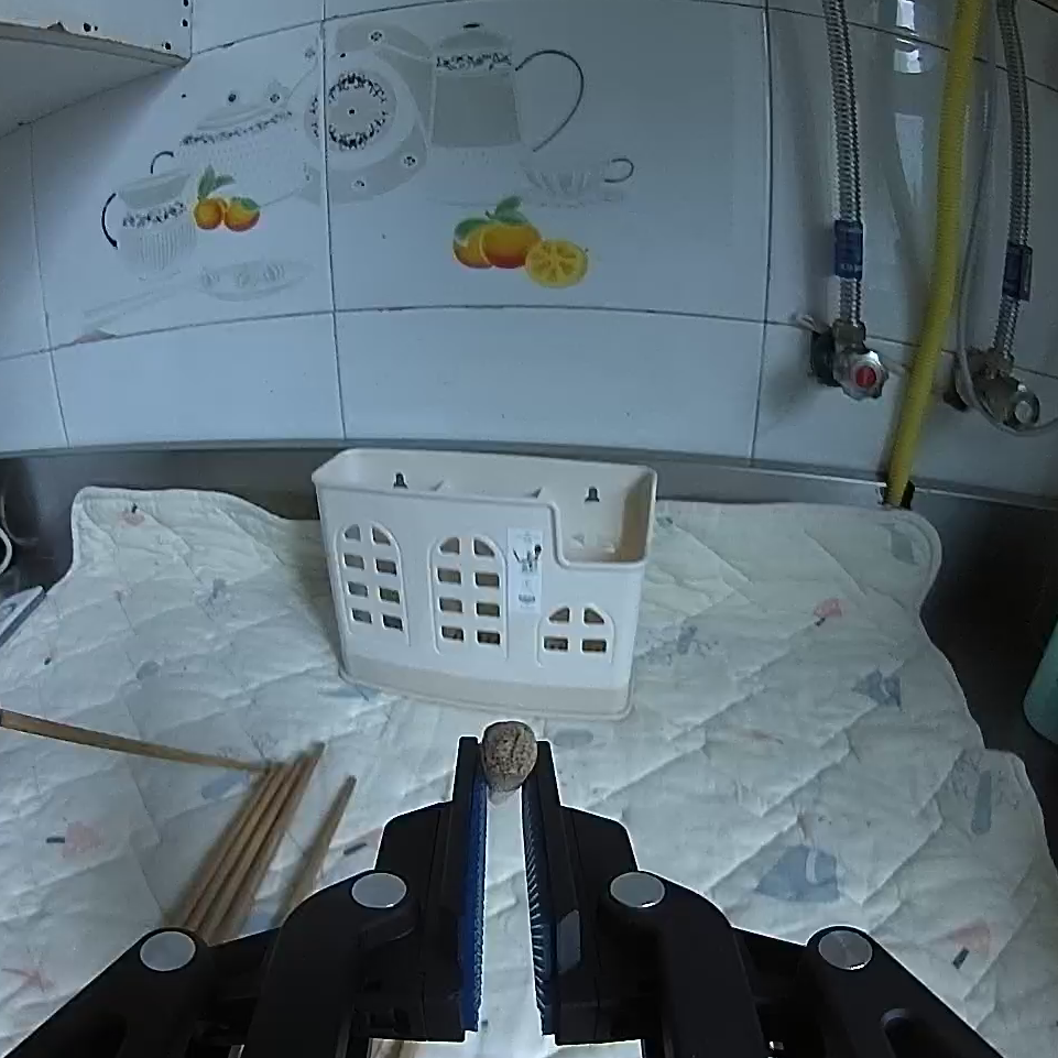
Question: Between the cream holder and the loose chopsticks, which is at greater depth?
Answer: cream holder

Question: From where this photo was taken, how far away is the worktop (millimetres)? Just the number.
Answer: 437

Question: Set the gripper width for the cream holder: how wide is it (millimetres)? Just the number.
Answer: 187

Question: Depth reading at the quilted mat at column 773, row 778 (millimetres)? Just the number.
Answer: 355

